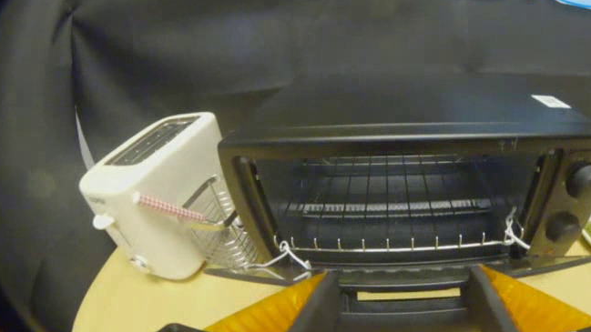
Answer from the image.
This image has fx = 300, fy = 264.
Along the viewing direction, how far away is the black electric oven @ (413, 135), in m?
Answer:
~0.184 meters
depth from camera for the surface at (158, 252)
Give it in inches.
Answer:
~13.0 inches
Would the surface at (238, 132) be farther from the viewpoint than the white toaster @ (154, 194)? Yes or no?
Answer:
no
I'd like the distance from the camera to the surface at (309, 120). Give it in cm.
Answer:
~24.2 centimeters
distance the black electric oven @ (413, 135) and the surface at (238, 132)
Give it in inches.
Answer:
~5.7 inches
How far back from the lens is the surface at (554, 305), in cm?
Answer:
~6.7 centimeters
